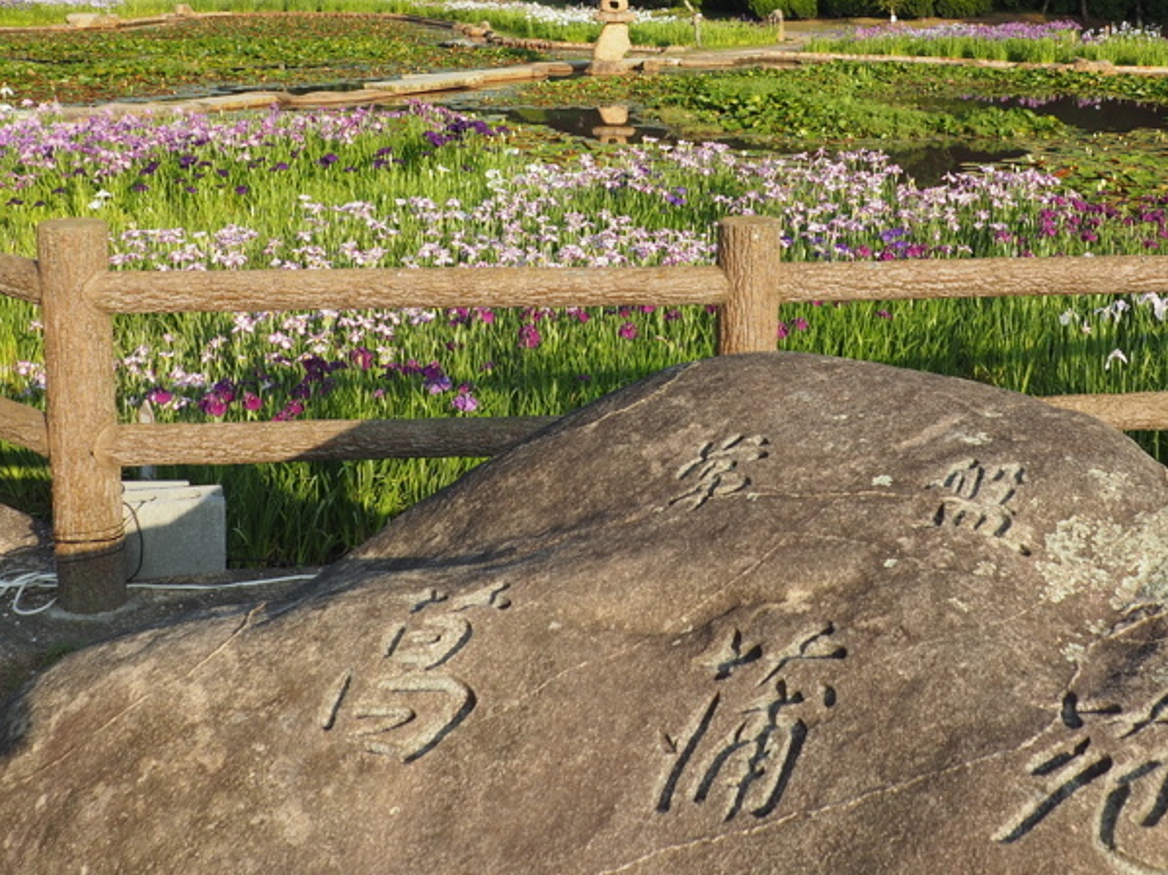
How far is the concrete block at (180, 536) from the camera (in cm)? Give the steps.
Edge pixels: (124, 530), (226, 530)
Actual size: about 31.4 cm
Apparent size = 226 - 124 = 102 px
Focal length: about 1540 px
Depth = focal length * actual size / apparent size = 1540 * 31.4 / 102 = 474.1 cm
